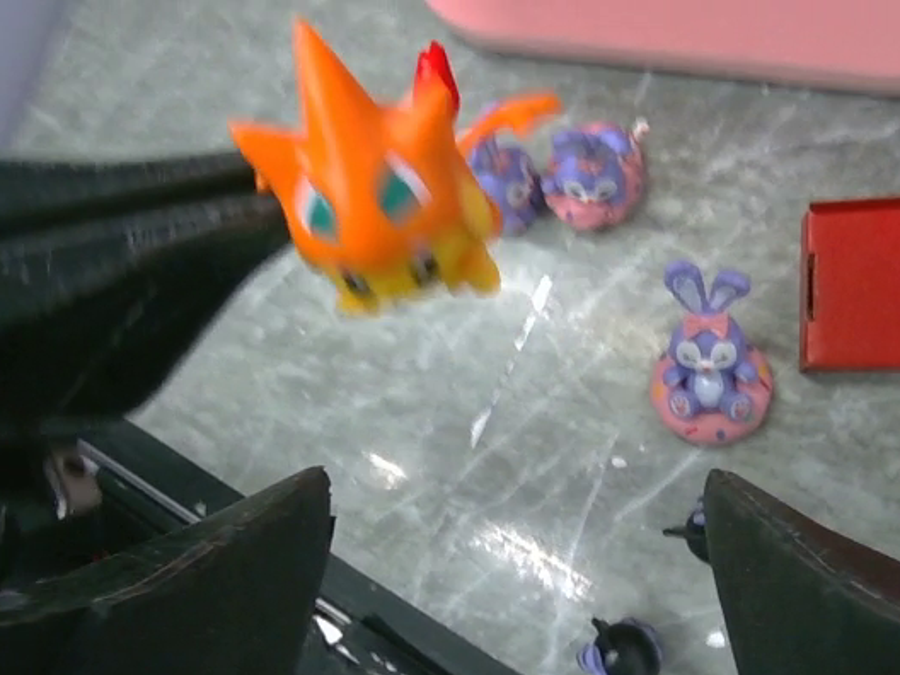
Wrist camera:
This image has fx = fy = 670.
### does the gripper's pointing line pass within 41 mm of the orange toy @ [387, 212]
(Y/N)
N

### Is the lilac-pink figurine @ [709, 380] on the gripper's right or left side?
right

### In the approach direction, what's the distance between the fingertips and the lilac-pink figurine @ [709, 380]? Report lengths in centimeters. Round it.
approximately 15 cm

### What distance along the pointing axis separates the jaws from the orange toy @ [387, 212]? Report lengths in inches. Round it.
approximately 1 in

